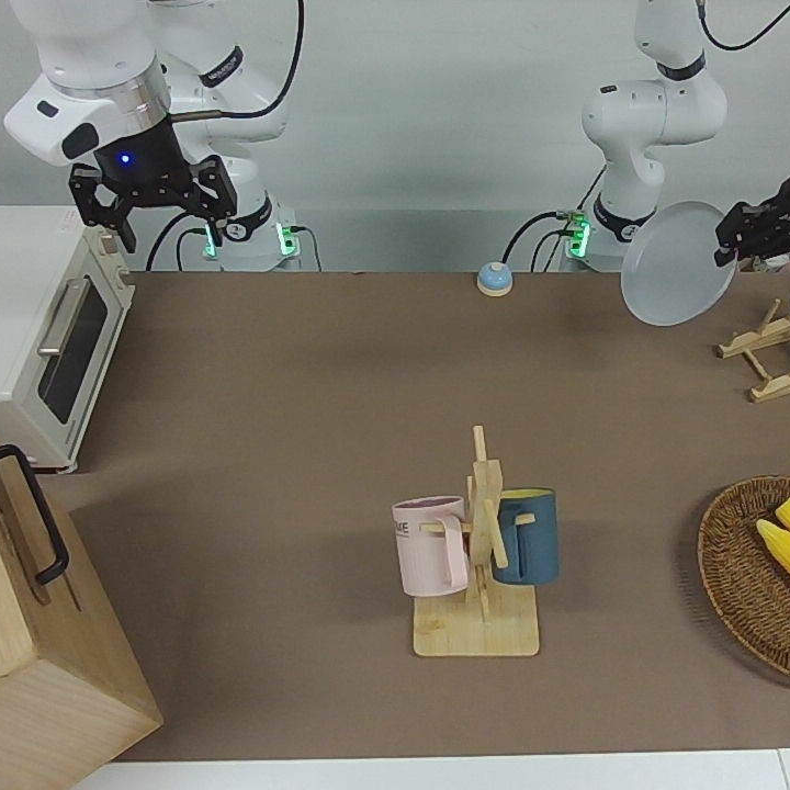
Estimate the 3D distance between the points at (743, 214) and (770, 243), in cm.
7.3
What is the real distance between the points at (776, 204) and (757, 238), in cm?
5.3
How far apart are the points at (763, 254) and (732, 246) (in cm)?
5.6
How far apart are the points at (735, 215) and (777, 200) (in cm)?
4.9
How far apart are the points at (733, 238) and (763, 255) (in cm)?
7.0
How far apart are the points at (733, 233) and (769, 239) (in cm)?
5.8
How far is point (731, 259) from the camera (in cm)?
92.6
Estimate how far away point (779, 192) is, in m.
0.82
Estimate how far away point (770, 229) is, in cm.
84.9
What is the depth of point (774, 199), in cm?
83.0
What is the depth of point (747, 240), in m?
0.88
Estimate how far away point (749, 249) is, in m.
0.90
